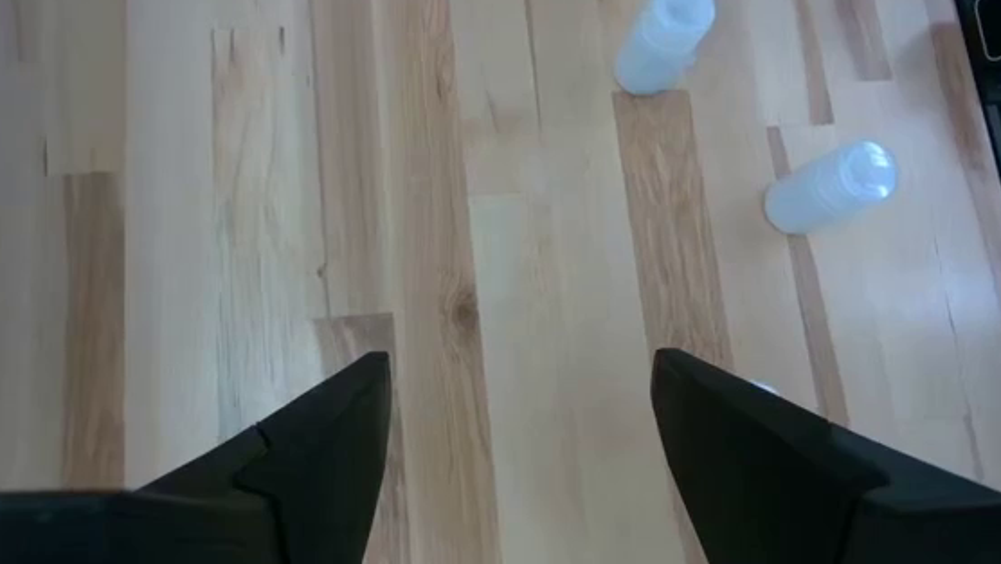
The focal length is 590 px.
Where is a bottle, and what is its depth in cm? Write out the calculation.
Location: (848, 181)
Opposite edges: (818, 160), (844, 218)
Apparent size = sqrt((844 - 818)**2 + (218 - 160)**2) = 64 px
Physical size ~ 3.1 cm
Distance = focal length * physical size / apparent size = 590 * 3.1 / 64 = 28.6 cm
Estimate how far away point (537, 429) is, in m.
0.296
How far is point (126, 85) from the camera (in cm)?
30.7
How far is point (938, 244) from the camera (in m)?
0.335
